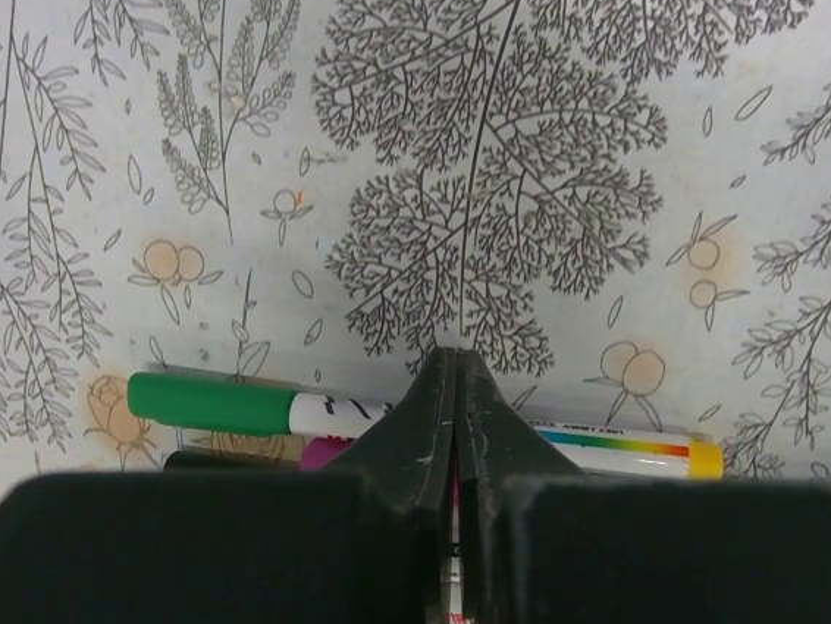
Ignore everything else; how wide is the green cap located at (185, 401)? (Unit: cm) Approx. 1.2 cm
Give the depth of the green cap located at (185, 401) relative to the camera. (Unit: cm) Approx. 15.8 cm
